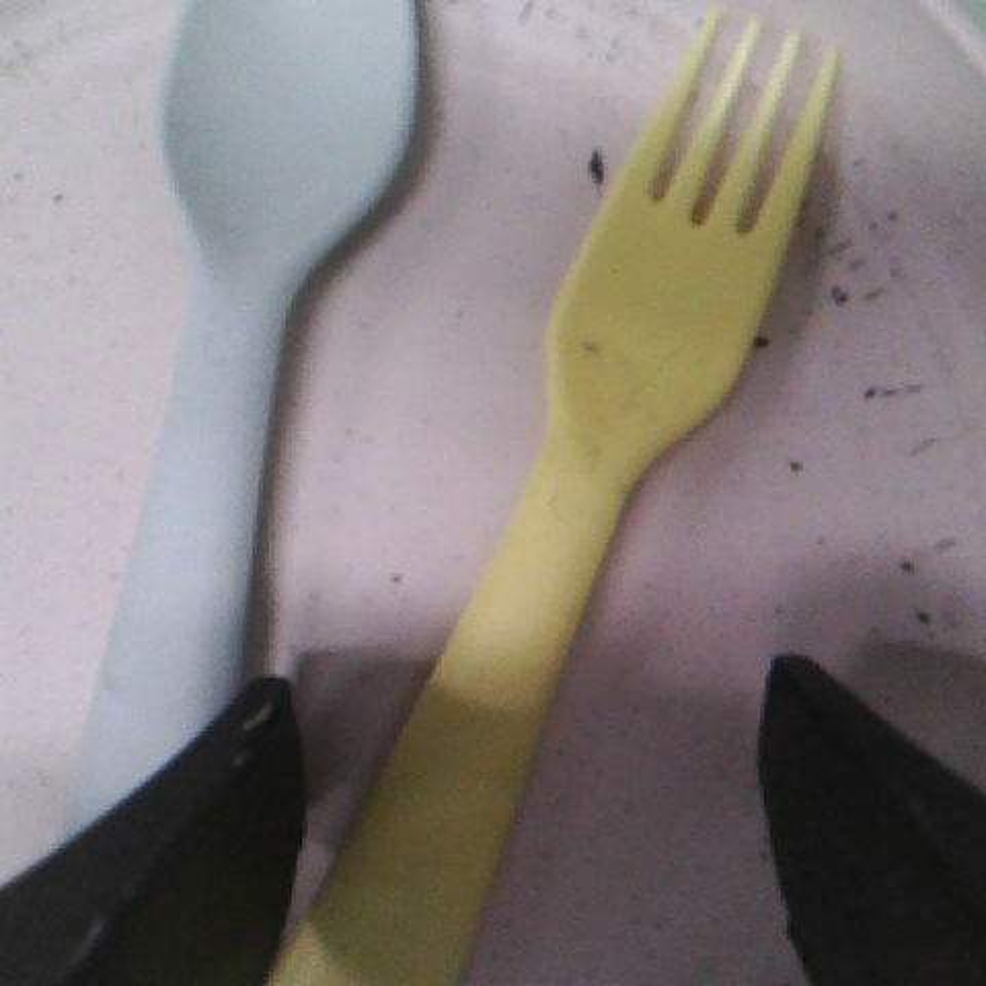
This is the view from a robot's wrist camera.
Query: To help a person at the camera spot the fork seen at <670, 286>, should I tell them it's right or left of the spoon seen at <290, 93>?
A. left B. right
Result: B.
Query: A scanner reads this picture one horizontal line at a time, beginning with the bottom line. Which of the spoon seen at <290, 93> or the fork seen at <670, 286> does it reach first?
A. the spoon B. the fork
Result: B.
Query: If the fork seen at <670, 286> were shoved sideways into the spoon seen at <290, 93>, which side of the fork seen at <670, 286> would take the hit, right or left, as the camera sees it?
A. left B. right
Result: A.
